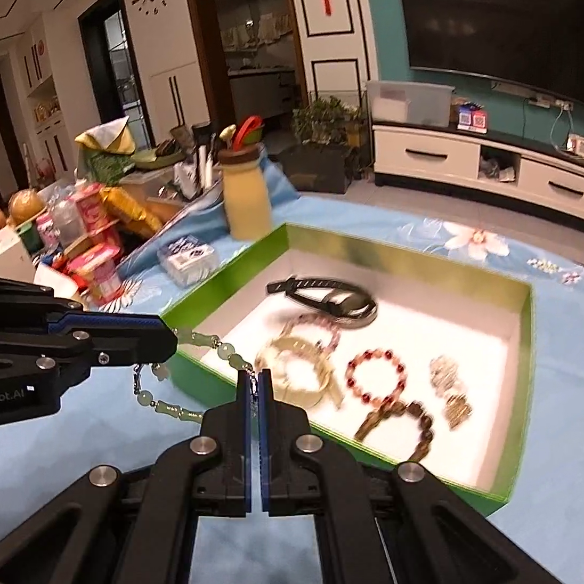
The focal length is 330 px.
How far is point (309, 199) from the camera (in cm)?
57.9
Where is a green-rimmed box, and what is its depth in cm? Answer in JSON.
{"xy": [469, 313], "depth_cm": 27.1}
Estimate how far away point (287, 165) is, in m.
1.770
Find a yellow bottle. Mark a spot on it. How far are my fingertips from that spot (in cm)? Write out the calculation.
Where the fingertips would meet: pixel (258, 386), depth ~ 12.9 cm
Yellow bottle: pixel (244, 186), depth ~ 45.4 cm
Forward = object depth - fingertip depth = 45.4 - 12.9 = 32.5 cm
Right of the fingertips ~ -1.8 cm
Down from the fingertips ~ -19.5 cm
Distance = sqrt(forward**2 + right**2 + down**2) = sqrt(32.5**2 + (-1.8)**2 + (-19.5)**2) = 37.9 cm
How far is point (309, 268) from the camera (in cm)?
37.9
